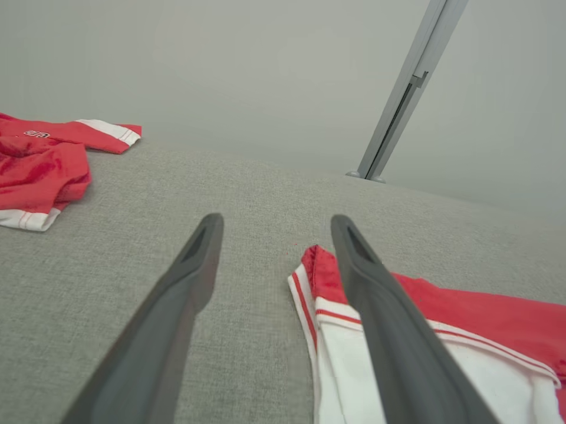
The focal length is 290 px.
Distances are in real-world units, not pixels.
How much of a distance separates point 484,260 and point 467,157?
51.2cm

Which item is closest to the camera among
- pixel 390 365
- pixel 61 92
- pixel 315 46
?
pixel 390 365

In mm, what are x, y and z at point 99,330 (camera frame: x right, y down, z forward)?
(-109, 70, 172)

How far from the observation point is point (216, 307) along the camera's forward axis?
0.198m

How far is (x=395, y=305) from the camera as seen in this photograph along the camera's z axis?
0.070 meters

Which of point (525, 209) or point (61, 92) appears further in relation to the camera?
point (525, 209)

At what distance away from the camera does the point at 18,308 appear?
172 millimetres

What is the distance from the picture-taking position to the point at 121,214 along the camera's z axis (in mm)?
249

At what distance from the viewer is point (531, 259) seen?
33.1 cm

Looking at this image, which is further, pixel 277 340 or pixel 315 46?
pixel 315 46

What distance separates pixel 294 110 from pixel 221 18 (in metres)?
0.231

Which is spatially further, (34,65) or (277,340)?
(34,65)

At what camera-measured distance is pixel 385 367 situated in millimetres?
64

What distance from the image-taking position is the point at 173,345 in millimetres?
65

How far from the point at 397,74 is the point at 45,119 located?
0.814m

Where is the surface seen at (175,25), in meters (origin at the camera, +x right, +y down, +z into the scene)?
(-0.211, -0.368, 0.556)

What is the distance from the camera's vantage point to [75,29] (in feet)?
1.839

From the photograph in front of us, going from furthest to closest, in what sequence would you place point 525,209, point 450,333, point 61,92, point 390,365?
point 525,209 → point 61,92 → point 450,333 → point 390,365

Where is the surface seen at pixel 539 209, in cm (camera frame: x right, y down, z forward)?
(73.1, -0.5, 79.7)

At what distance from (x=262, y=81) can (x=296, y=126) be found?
12.6 cm

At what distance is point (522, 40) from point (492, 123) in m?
0.179

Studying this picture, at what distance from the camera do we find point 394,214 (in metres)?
0.343

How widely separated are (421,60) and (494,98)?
19.7 cm
